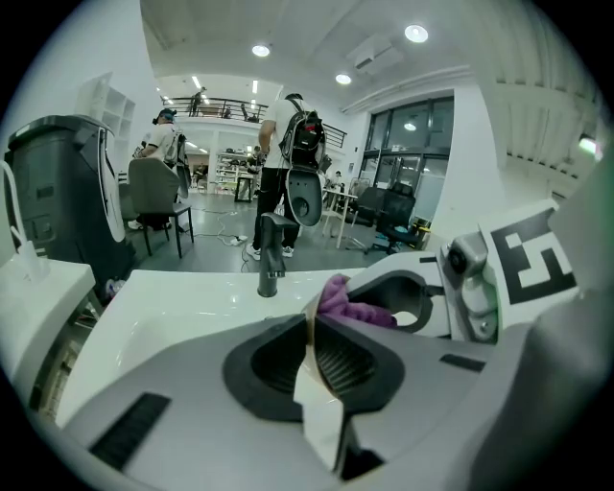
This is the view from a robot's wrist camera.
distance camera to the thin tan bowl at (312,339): 10 cm
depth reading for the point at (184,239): 122 cm
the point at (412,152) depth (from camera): 307 cm
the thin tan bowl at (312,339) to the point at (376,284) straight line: 7 cm
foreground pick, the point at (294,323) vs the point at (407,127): the point at (294,323)
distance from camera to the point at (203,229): 153 cm
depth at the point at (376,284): 11 cm
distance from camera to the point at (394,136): 351 cm
